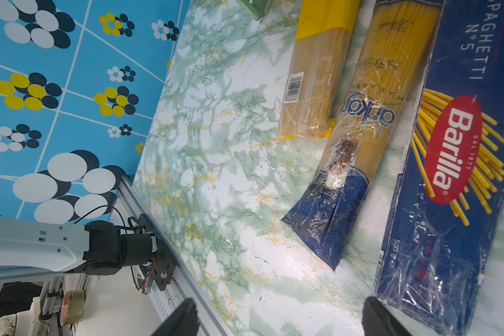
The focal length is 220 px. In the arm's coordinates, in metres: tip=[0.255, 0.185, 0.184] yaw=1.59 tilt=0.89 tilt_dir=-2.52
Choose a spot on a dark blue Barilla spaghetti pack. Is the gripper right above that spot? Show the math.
Dark blue Barilla spaghetti pack: at (460, 161)
Where the gripper would land: (372, 264)
Error right in the image ≈ 0.083 m
Error up in the image ≈ 0.080 m
Image right, in the arm's axes = (cos(yaw), sin(yaw)) = (cos(1.59), sin(1.59)) = (-0.019, 1.000)
Image up, in the arm's axes = (-sin(yaw), cos(yaw)) = (-1.000, -0.019)
Move = error right × image right + error up × image up = 0.083 × (-0.019, 1.000) + 0.080 × (-1.000, -0.019) = (-0.082, 0.081) m
New position = tip + move = (0.255, 0.185) + (-0.082, 0.081) = (0.173, 0.266) m
Length of the move = √((-0.082)² + 0.081²) = 0.115 m
Lined up (within 0.02 m)? 0.115 ≥ 0.02, so no
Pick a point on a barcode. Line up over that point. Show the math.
Barcode: at (294, 88)
Where the gripper would land: (372, 264)
Error right in the image ≈ -0.068 m
Error up in the image ≈ 0.204 m
Image right, in the arm's axes = (cos(yaw), sin(yaw)) = (cos(1.59), sin(1.59)) = (-0.019, 1.000)
Image up, in the arm's axes = (-sin(yaw), cos(yaw)) = (-1.000, -0.019)
Move = error right × image right + error up × image up = -0.068 × (-0.019, 1.000) + 0.204 × (-1.000, -0.019) = (-0.203, -0.072) m
New position = tip + move = (0.255, 0.185) + (-0.203, -0.072) = (0.052, 0.113) m
Length of the move = √((-0.203)² + (-0.072)²) = 0.215 m
Lined up already (within 0.02 m)? 0.215 ≥ 0.02, so no
